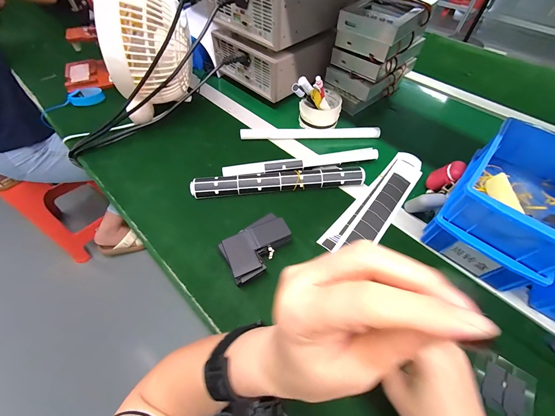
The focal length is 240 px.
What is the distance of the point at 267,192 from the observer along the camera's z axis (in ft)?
1.366

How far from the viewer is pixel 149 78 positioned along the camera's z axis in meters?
0.445

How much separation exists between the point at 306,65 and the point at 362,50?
0.120 m

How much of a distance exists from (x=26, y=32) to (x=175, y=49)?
67.4 cm

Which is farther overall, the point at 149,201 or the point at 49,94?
the point at 49,94

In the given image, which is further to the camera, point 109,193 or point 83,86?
point 83,86

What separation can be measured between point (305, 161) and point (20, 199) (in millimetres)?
1040

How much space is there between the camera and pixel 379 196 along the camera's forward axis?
1.365 feet

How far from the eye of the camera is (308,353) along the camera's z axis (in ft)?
0.404

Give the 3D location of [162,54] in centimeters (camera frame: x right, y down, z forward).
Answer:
(-20.4, -27.2, 42.7)

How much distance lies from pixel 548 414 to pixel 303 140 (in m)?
0.520

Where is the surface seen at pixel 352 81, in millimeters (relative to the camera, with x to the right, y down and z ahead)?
(171, -289, 550)

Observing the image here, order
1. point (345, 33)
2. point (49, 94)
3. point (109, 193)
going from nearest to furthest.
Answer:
point (109, 193)
point (345, 33)
point (49, 94)

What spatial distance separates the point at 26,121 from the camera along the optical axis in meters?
0.672

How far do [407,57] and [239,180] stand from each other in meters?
0.506

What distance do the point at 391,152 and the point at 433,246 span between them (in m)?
0.222

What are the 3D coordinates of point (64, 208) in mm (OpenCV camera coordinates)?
(-1117, 5, 1264)

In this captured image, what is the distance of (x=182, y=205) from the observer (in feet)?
1.333

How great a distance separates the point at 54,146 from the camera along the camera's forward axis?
2.441 ft

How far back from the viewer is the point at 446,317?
87 mm

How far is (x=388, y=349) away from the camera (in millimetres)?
111

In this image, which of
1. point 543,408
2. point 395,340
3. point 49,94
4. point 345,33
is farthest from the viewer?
point 49,94

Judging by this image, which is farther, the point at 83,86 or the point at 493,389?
the point at 83,86
